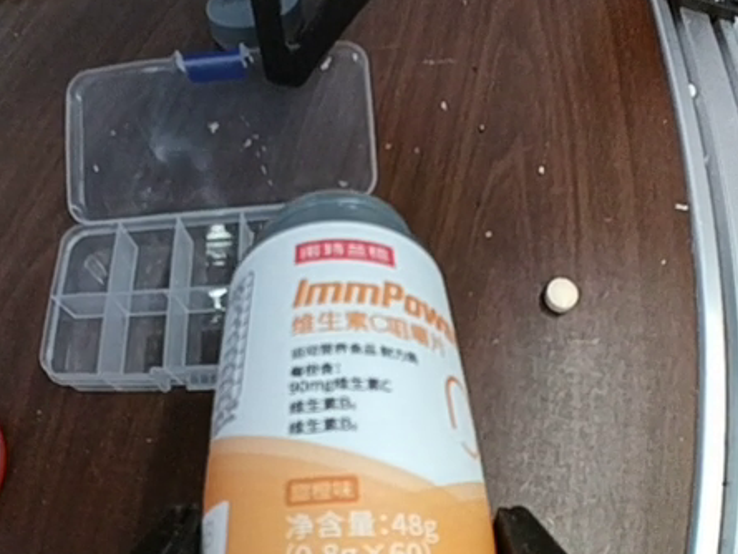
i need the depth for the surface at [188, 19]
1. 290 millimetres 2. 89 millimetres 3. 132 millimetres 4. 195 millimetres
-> 1. 290 millimetres
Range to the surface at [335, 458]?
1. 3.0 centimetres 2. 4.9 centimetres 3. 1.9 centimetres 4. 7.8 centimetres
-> 4. 7.8 centimetres
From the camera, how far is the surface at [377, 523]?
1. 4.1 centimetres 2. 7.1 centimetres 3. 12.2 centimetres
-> 2. 7.1 centimetres
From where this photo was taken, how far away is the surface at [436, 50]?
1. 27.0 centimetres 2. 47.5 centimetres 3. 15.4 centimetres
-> 1. 27.0 centimetres
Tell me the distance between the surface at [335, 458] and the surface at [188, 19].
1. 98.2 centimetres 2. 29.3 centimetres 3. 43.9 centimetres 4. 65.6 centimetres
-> 2. 29.3 centimetres
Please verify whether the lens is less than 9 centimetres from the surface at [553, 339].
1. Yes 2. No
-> 2. No
